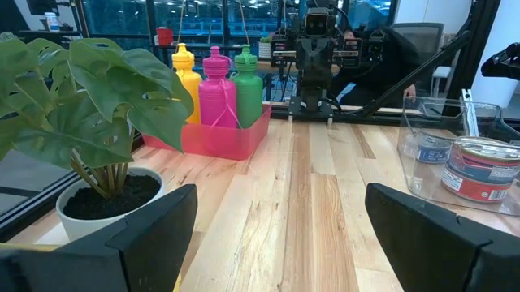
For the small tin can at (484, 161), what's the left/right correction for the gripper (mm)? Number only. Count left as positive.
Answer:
-307
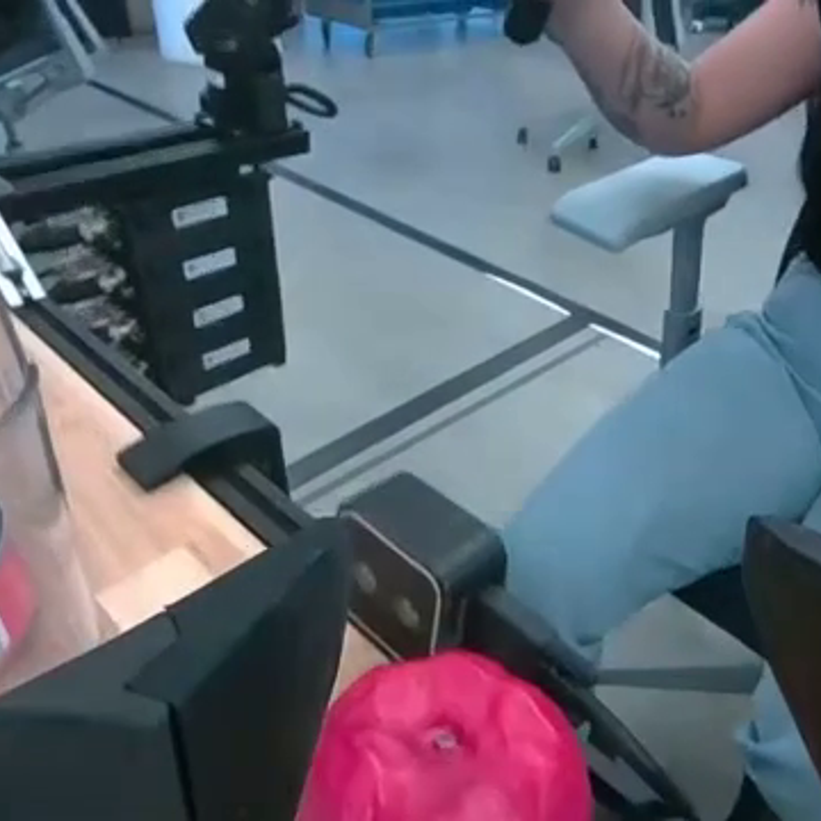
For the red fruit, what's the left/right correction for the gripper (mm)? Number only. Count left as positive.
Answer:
+19
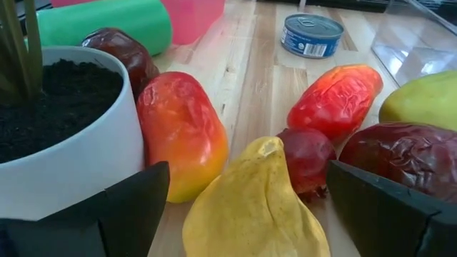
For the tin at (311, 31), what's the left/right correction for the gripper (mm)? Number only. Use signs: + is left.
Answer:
-104
